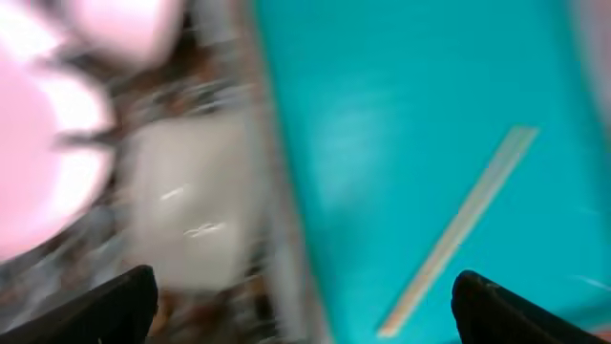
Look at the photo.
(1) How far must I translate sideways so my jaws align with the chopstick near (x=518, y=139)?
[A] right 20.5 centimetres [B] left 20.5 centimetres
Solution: [A]
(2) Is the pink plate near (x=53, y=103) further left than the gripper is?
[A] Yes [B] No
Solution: [A]
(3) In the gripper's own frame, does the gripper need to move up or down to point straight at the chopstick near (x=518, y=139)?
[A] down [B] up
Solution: [A]
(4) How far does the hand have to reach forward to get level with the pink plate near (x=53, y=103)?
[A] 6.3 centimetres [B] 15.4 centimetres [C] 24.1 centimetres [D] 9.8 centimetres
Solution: [B]
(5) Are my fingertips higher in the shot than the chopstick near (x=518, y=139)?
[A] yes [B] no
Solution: [B]
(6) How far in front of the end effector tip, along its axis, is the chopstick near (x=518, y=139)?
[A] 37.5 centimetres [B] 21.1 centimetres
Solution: [B]
